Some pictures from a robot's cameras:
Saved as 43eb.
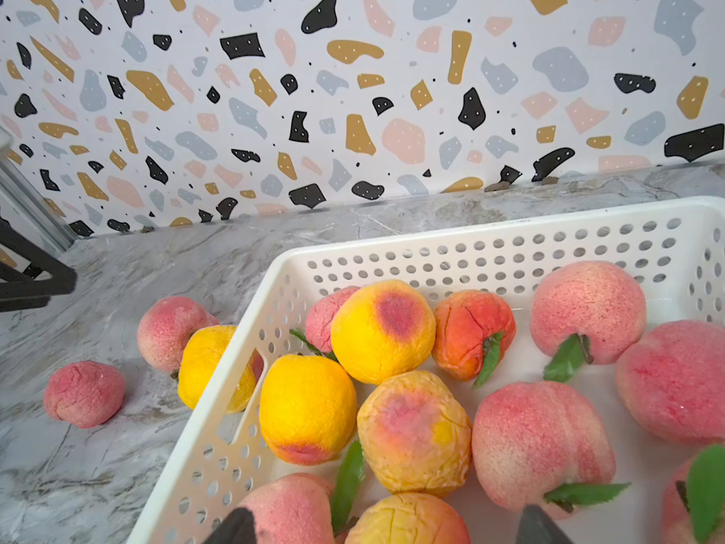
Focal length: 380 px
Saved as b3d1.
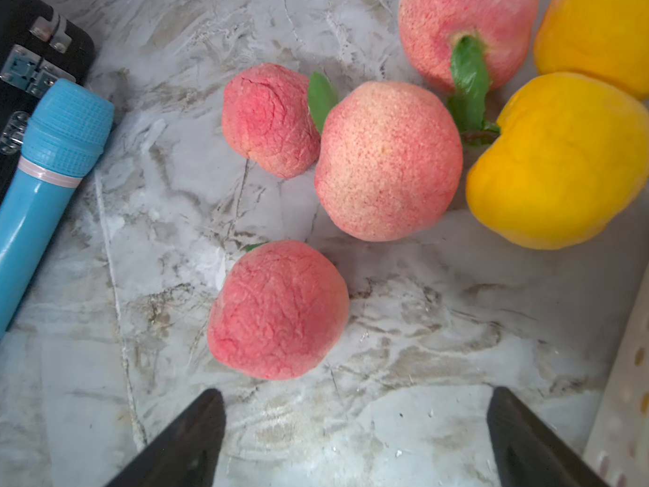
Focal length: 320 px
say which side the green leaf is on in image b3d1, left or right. right
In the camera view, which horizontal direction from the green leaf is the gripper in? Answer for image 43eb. left
